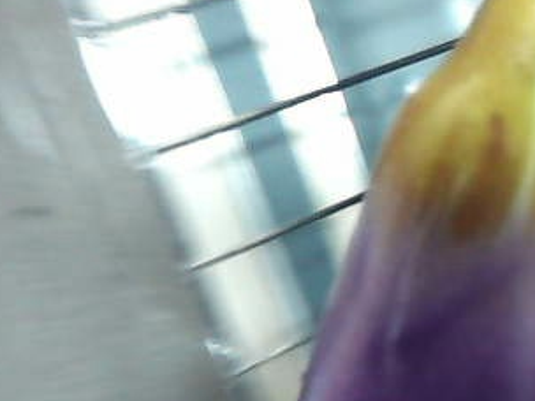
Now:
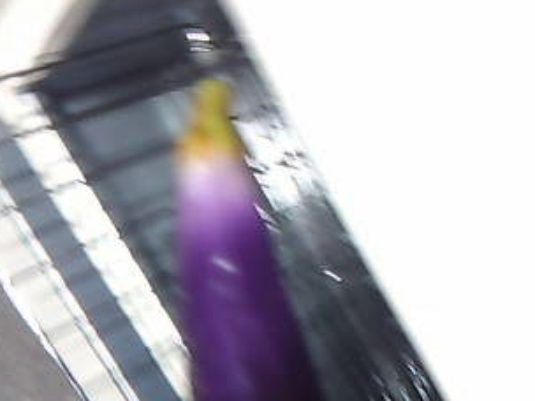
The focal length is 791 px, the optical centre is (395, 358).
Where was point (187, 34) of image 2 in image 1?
out of view
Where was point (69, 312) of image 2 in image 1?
[230, 184]
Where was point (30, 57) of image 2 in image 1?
out of view
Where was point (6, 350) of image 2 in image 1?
[133, 230]
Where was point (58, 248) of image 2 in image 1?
[228, 82]
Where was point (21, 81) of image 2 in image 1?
out of view
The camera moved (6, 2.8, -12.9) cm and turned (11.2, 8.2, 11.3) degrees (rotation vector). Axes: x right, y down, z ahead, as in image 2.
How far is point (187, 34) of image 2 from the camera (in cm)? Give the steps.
Match in image 1: out of view, so can't triangulate
Depth by eye ≈ 38.8 cm
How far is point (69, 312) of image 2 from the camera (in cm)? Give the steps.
Match in image 1: (230, 184)
Lens distortion: small
Corrected for the turn = (230, 184) rotated by (-11.2, -8.2, -11.3) degrees = (95, 384)
Shift in y = 384 − 312 = 72 px
Pixels from centre = 384 − 358 = 26 px
Depth = (focal length × move down − pixels from centre × move ahead) ÷ shift = (791 × 2.8 − 26 × (-12.9)) ÷ 72 = (2214.8 − (-335.4)) ÷ 72 = 2550.2 ÷ 72 = 35.4 cm
